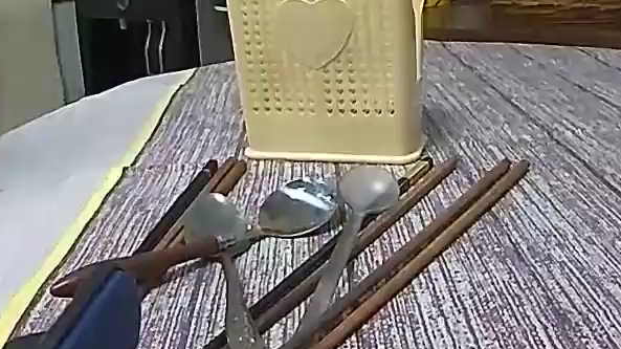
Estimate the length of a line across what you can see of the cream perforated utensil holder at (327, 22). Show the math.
Actual size ≈ 13.1 cm
Edge pixels: (235, 51), (420, 51)
Apparent size = 420 - 235 = 185 px
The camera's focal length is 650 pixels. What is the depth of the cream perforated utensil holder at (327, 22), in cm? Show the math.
Depth = focal length * actual size / apparent size = 650 * 13.1 / 185 = 46.0 cm
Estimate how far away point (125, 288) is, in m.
0.104
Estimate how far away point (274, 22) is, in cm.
43.7
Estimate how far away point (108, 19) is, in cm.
111.4
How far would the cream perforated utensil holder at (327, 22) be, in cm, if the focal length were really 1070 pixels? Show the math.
Depth = focal length * actual size / apparent size = 1070 * 13.1 / 185 = 75.8 cm
